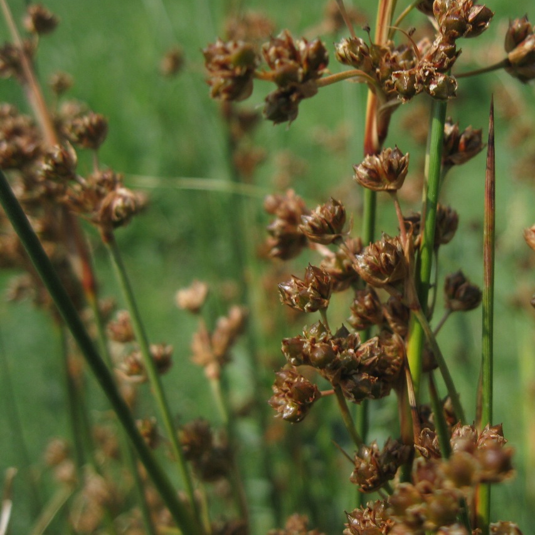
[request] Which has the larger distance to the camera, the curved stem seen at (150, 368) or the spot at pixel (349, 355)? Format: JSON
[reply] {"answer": "curved stem seen at (150, 368)"}
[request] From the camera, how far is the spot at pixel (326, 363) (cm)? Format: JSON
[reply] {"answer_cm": 10.6}
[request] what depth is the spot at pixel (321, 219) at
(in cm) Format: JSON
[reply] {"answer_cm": 11.3}
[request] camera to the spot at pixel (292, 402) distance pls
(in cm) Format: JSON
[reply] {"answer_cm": 11.1}
